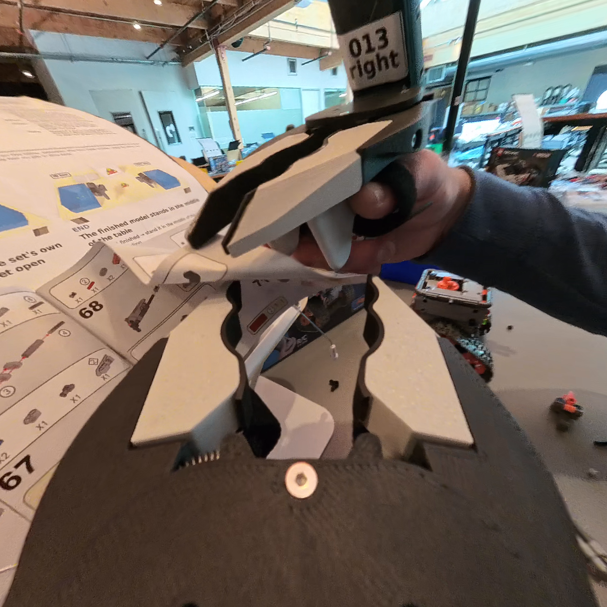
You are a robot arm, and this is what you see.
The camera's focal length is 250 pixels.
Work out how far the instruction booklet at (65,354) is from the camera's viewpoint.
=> 134 mm.
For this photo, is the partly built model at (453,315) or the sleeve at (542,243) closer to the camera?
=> The sleeve.
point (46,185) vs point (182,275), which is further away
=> Point (46,185).
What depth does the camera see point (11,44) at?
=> 4145 mm.
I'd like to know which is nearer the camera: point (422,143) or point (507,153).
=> Point (422,143).
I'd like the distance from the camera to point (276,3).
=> 4223 mm.
